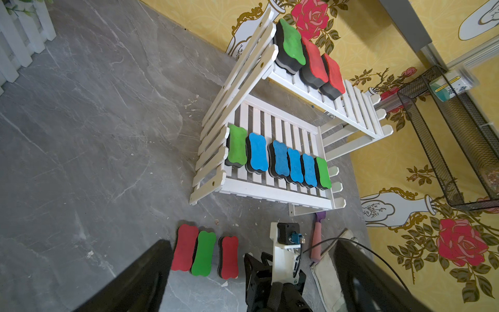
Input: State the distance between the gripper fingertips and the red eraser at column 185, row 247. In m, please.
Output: Approximately 0.285m.
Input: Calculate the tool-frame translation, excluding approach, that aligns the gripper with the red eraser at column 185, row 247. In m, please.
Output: Left by 0.122m, down by 0.209m.
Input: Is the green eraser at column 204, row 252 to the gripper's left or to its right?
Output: Left.
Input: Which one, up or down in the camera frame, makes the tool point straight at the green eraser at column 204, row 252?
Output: Down.
